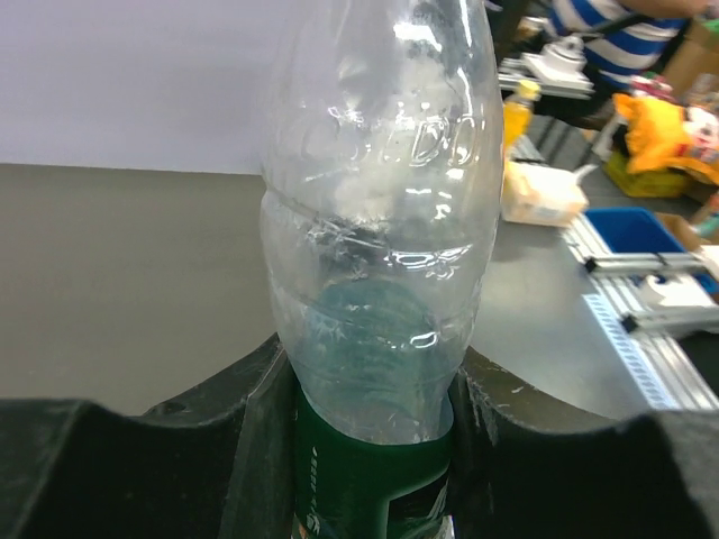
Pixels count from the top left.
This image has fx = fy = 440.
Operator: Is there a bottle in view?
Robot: Yep.
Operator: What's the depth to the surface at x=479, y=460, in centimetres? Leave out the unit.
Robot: 8.2
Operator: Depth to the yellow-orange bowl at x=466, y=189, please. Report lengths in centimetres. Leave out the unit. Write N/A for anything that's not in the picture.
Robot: N/A
